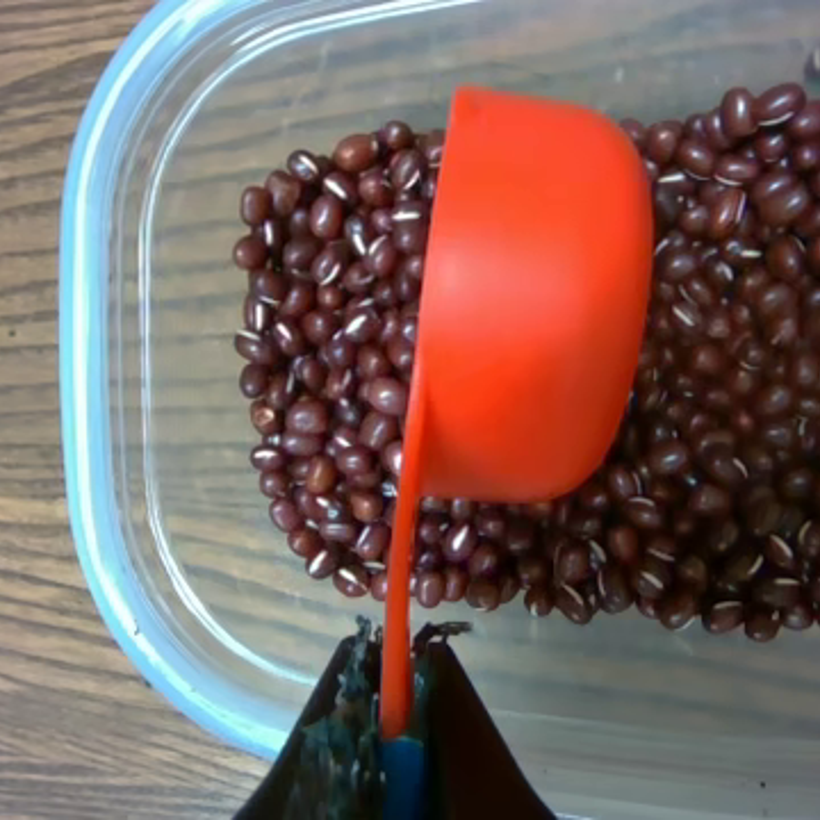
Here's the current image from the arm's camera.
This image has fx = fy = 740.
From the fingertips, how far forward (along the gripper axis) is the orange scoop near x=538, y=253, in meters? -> 0.021
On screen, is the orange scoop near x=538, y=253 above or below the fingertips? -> above
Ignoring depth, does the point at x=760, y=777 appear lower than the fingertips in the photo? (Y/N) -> Y
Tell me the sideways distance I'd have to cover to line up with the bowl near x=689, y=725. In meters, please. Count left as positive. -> -0.059
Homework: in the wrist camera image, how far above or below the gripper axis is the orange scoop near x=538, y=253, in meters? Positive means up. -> 0.050
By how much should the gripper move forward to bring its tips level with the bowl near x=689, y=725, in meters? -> 0.043
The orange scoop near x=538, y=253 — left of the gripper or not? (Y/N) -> N
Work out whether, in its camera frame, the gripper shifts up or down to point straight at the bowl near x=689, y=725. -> down
